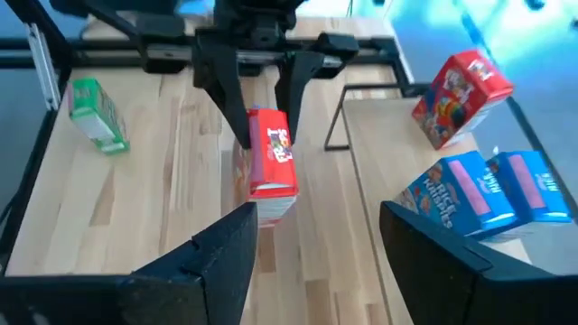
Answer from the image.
hand lateral shift for the red box at pixel <264, 165>: left 3 cm
the blue cereal box at pixel <518, 167> left/right of gripper: right
depth of the blue cereal box at pixel <518, 167>: 28 cm
fingertip approach offset of the red box at pixel <264, 165>: 10 cm
